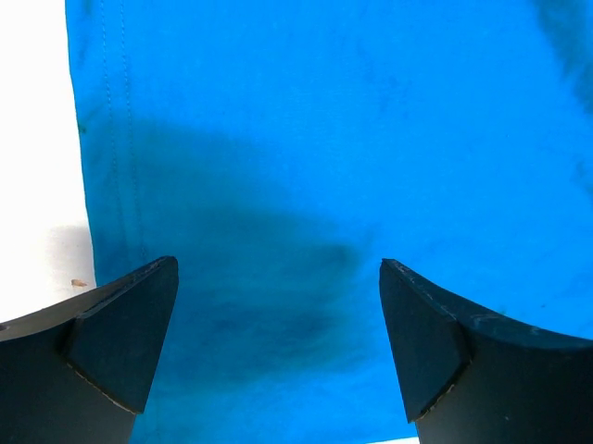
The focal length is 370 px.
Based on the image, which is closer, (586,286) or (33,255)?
(33,255)

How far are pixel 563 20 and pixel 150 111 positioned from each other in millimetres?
187

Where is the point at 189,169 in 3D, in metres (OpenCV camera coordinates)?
(-0.042, -0.023, 0.151)

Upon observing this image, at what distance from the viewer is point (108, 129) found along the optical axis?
0.461ft

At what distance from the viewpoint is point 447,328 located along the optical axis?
84mm

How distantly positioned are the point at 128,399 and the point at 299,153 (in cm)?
11.1

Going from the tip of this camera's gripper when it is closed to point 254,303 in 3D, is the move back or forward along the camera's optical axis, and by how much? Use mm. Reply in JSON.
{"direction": "forward", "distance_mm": 27}

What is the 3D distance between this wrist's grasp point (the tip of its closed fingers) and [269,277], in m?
0.026

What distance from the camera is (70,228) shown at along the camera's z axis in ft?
0.490

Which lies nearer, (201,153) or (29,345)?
(29,345)

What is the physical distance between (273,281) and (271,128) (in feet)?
0.234

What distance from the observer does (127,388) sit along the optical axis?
10.7cm

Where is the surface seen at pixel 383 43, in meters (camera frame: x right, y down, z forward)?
(0.039, -0.076, 0.152)

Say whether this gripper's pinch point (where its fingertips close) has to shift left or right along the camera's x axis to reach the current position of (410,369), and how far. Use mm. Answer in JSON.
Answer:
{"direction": "right", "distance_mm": 42}

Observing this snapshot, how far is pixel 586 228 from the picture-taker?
8.04 inches

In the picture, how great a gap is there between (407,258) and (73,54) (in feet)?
0.553

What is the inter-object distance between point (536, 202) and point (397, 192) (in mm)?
82

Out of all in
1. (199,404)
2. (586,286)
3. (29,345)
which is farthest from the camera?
(586,286)

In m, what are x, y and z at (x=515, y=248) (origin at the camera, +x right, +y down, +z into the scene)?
(0.124, 0.013, 0.198)

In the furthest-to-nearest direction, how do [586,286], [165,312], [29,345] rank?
1. [586,286]
2. [165,312]
3. [29,345]

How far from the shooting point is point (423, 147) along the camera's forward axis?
170 millimetres

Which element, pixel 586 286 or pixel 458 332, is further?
pixel 586 286

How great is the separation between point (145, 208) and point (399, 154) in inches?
4.56

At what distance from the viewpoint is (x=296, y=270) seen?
6.90 inches

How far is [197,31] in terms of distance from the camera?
0.137 meters

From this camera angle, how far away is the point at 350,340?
19.4cm

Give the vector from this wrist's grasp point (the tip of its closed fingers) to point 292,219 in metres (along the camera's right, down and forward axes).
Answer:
(0.007, -0.019, 0.018)
